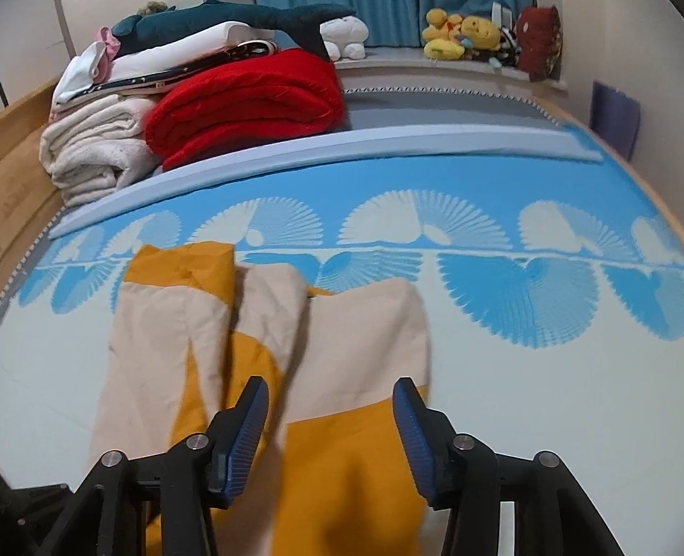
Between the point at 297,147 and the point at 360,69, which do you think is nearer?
the point at 297,147

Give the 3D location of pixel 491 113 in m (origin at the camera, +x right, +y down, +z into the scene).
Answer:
(0.517, -0.577, 0.853)

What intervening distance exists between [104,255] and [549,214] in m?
0.968

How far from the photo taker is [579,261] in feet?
1.282

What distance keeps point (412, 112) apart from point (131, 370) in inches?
38.75

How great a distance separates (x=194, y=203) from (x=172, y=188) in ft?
0.408

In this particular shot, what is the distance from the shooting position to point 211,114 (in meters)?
0.689

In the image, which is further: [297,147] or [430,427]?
[297,147]

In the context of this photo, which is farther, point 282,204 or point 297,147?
point 297,147

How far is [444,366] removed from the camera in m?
0.312

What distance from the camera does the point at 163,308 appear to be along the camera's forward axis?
300 mm

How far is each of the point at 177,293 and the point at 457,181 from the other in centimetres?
53.0

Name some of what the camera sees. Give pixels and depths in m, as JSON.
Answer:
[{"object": "bed", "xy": [549, 364], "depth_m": 0.292}, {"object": "garment", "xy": [273, 364], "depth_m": 0.259}]

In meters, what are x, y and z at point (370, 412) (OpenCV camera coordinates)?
(0.027, 0.123, 0.260)

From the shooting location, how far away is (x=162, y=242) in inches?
21.99

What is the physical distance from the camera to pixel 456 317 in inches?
13.97

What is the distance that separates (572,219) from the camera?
0.459 m

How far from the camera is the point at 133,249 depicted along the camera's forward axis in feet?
1.858
